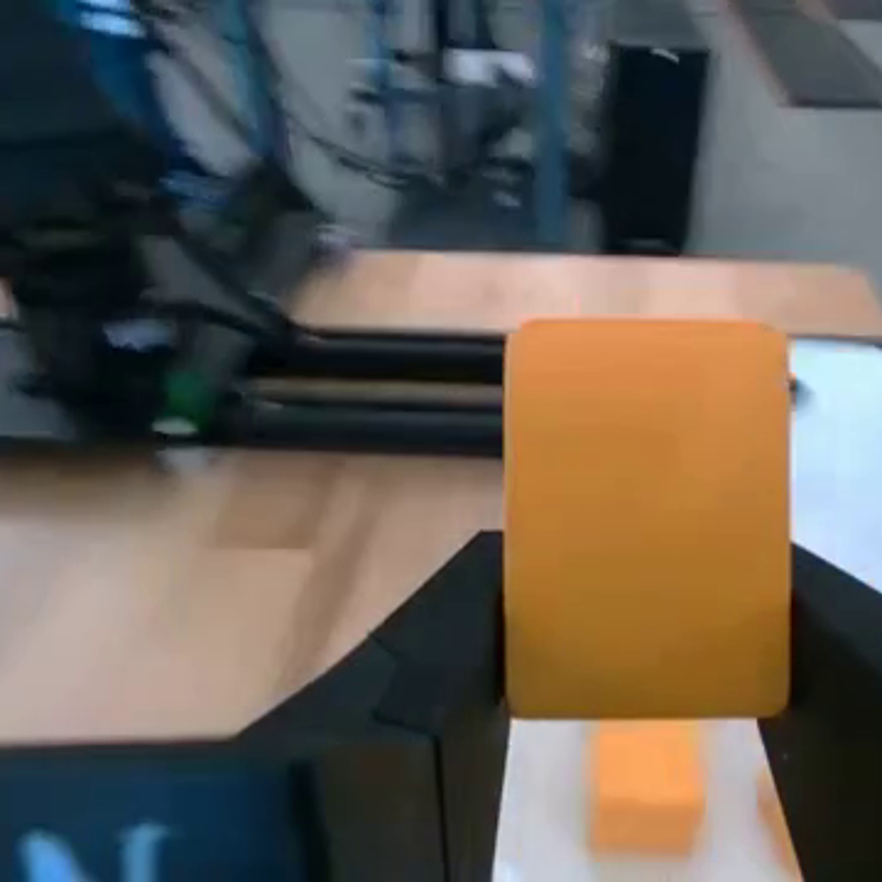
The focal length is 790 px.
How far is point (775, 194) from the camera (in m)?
2.386
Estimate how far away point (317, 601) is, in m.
0.303
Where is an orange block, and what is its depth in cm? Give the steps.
Position in the image: (645, 795)
Edge pixels: (591, 788), (704, 788)
Apparent size = 704 − 591 = 113 px
Actual size ≈ 3.2 cm
Distance from the camera = focal length × actual size ÷ apparent size = 790 × 3.2 ÷ 113 = 22.4 cm
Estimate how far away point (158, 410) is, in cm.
34.7
